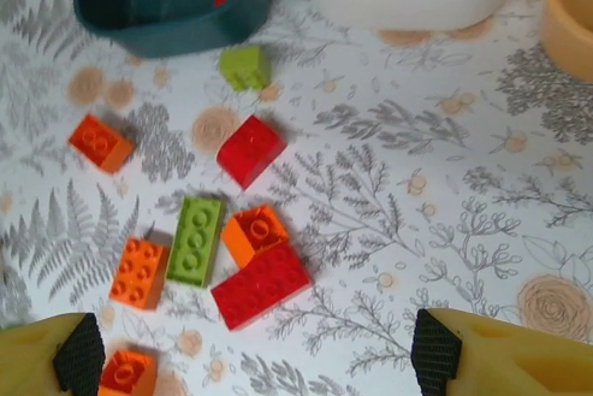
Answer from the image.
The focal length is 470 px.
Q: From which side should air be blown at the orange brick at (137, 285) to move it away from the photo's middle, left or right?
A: Right.
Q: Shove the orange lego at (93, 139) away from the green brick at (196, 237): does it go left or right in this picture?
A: Left.
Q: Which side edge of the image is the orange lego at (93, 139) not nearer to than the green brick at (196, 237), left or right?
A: Right.
